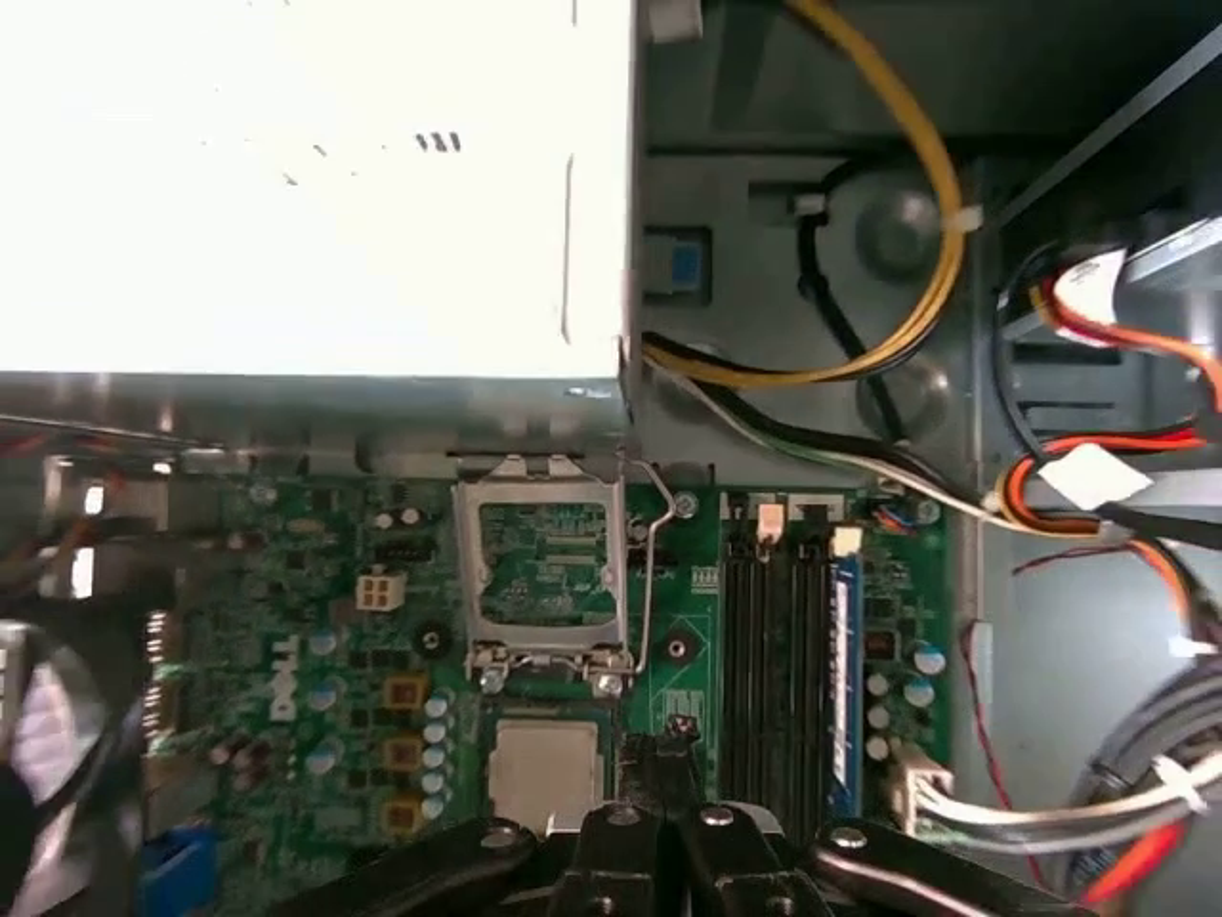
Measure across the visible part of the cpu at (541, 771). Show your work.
Real span ~ 3.4 cm
Opposite edges: (487, 771), (604, 771)
Span in the image = 604 - 487 = 117 px
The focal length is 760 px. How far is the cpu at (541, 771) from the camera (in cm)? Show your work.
Distance = focal length * real span / span in the image = 760 * 3.4 / 117 = 22.1 cm
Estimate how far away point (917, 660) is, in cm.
21.6
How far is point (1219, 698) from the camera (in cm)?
16.7
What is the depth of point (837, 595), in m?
0.211
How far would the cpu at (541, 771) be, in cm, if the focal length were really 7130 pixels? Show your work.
Distance = focal length * real span / span in the image = 7130 * 3.4 / 117 = 207.2 cm
